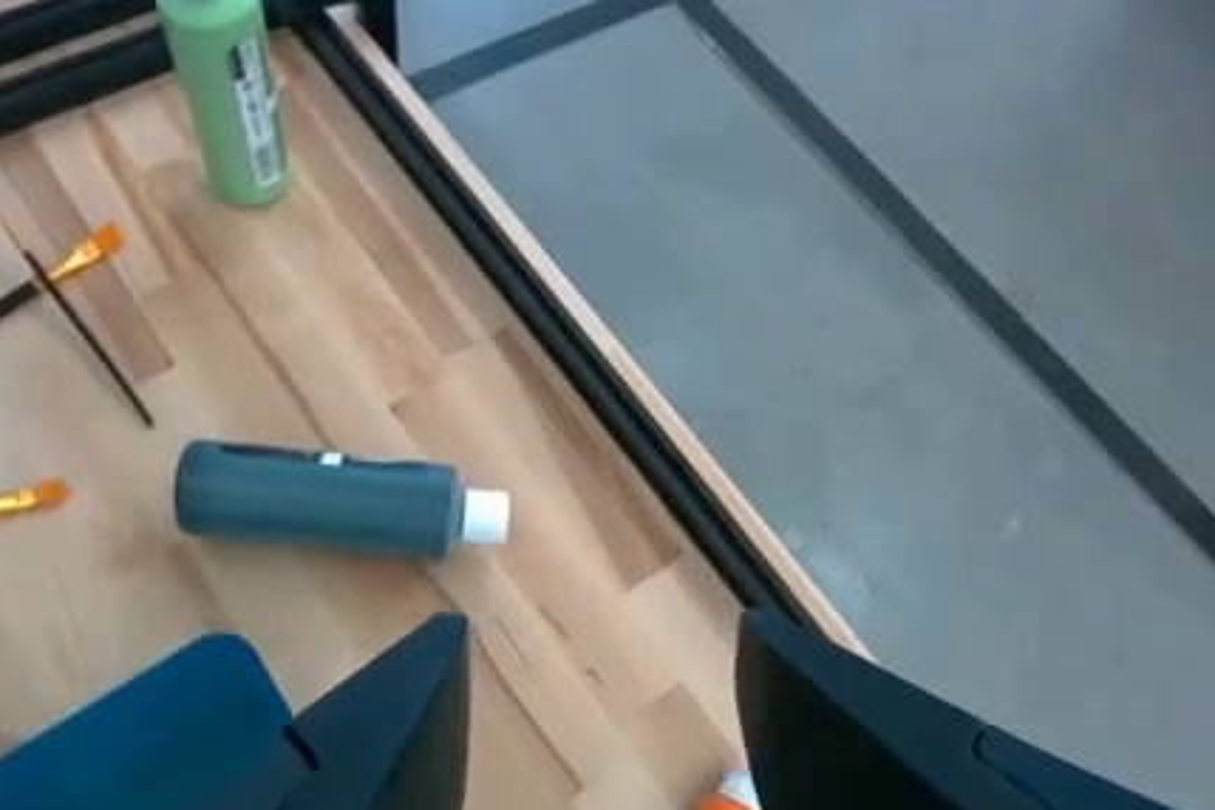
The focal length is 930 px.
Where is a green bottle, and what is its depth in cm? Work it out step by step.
Pixel: (236, 55)
Opposite edges: (190, 107), (276, 90)
Apparent size = √((276 − 190)² + (107 − 90)²) = 88 px
True size ≈ 4.7 cm
Distance = focal length × true size / apparent size = 930 × 4.7 / 88 = 49.7 cm
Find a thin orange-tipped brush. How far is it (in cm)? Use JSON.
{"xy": [46, 494], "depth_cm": 48.4}
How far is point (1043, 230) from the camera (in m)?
1.810
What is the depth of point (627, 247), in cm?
168.1
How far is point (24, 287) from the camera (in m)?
0.530
